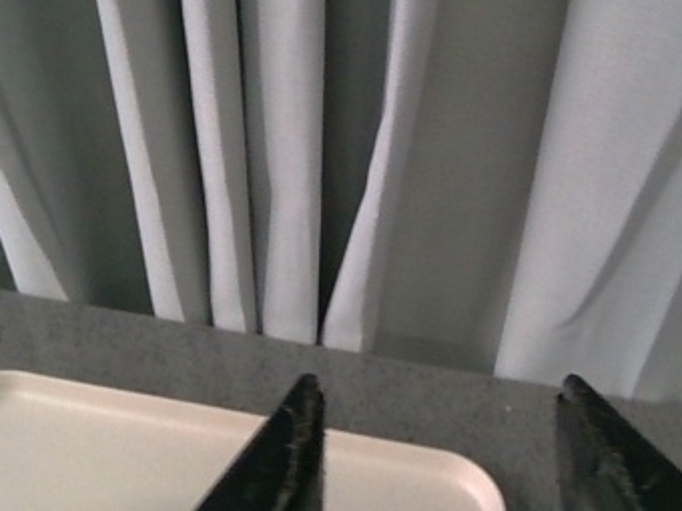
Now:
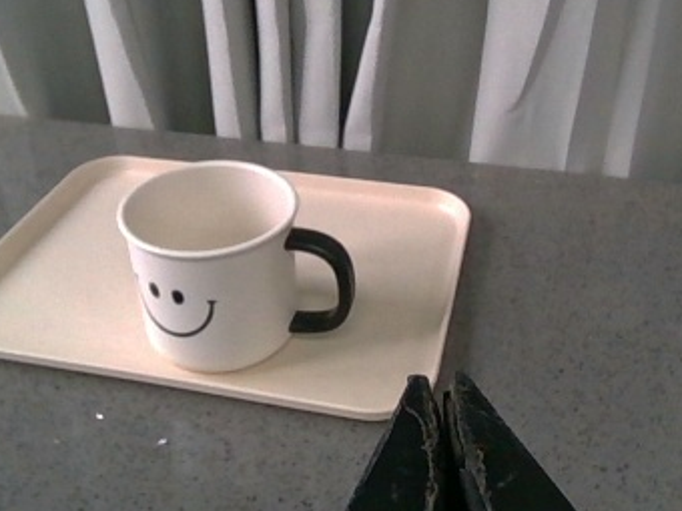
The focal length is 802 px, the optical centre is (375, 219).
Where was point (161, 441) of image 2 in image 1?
out of view
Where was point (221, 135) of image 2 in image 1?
[160, 315]
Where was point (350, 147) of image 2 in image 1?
[332, 345]
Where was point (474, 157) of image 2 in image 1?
[503, 368]
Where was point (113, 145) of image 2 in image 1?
[13, 327]
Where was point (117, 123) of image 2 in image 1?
[22, 289]
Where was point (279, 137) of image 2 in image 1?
[236, 325]
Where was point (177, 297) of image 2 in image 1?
out of view
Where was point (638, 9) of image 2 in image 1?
out of view
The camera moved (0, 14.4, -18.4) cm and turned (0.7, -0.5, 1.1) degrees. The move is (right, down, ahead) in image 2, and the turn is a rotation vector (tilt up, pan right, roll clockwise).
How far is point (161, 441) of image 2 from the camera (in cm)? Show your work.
Match in image 1: out of view, so can't triangulate
Estimated depth: about 40.5 cm
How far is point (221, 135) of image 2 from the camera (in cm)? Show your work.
Match in image 1: (160, 315)
Lens distortion: small
Corrected for the turn = (160, 315) rotated by (-0.7, 0.5, -1.1) degrees = (169, 329)
Shift in y = 329 - 135 = 194 px
Pixels from centre = 329 - 219 = 110 px
Depth = (focal length * move down - pixels from centre * move ahead) / shift = (802 * 14.4 - 110 * (-18.4)) / 194 = (11548.8 - (-2024)) / 194 = 13572.8 / 194 = 70.0 cm
